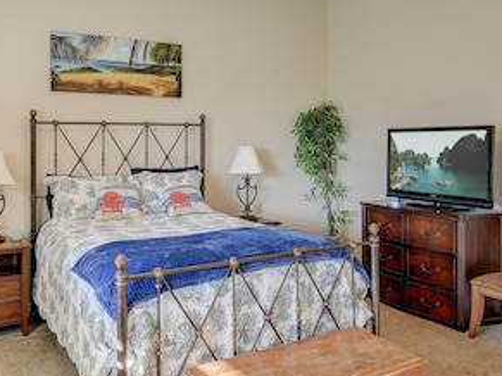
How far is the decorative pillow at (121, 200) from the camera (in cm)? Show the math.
Edges: (95, 201), (141, 201)
Physical size ≈ 36.2 cm
Size in pixels = 141 - 95 = 46 px
Focal length ≈ 500 px
Distance = focal length × physical size / size in pixels = 500 × 36.2 / 46 = 393.5 cm
